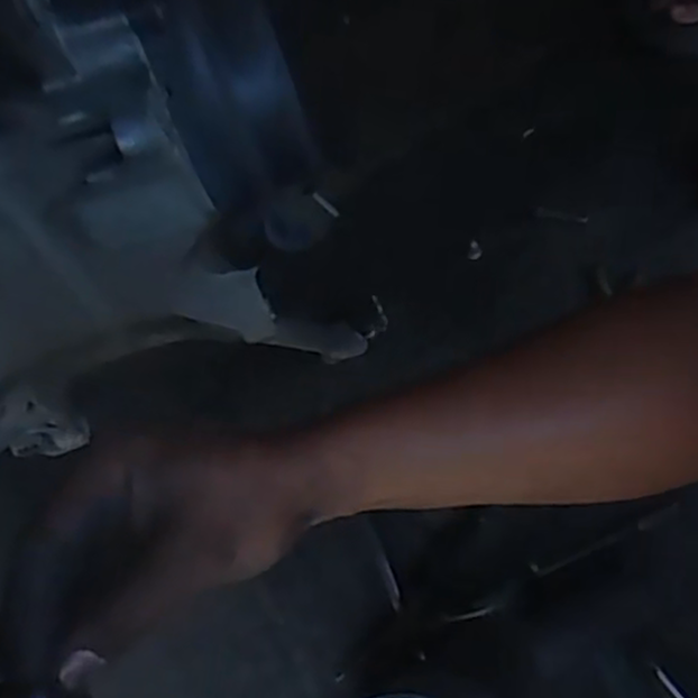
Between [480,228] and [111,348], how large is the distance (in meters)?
0.328

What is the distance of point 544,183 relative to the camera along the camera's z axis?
36.09 inches

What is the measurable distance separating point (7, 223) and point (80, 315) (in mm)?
83

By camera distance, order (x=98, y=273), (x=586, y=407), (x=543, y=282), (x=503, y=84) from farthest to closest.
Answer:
(x=503, y=84) > (x=543, y=282) > (x=98, y=273) > (x=586, y=407)

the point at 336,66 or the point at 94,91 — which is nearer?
the point at 94,91

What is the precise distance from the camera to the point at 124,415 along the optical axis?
28.94 inches

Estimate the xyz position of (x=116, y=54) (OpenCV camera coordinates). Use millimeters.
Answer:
(-100, -129, 385)

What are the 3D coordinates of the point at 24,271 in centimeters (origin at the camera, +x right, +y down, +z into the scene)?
(-16.5, -4.1, 46.5)

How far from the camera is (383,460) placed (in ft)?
1.170

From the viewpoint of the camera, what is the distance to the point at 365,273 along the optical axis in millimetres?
733

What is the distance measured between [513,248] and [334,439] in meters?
0.411

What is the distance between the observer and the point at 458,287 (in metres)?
0.727

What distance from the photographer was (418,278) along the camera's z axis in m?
0.733

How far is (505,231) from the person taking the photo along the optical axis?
721 mm

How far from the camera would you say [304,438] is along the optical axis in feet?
1.176

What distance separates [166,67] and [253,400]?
387 mm

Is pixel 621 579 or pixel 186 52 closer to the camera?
pixel 186 52

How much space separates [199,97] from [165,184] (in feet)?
0.143

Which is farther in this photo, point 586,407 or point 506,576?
point 506,576

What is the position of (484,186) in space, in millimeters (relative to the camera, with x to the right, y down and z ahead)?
(151, -181, 925)

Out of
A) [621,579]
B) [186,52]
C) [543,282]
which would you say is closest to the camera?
[186,52]

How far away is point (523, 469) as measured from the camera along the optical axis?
0.373 metres

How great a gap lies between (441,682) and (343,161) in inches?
21.17
